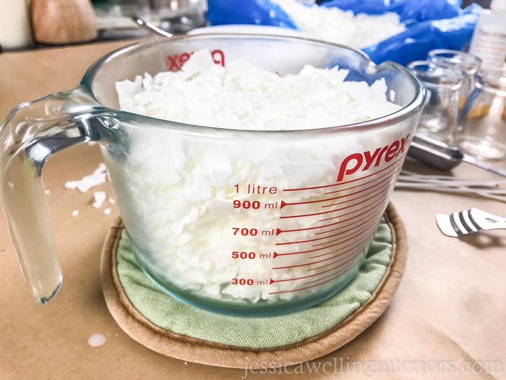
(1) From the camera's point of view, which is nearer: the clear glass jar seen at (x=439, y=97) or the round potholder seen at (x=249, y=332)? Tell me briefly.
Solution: The round potholder is nearer.
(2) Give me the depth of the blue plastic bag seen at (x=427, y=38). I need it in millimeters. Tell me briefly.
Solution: Its depth is about 615mm.
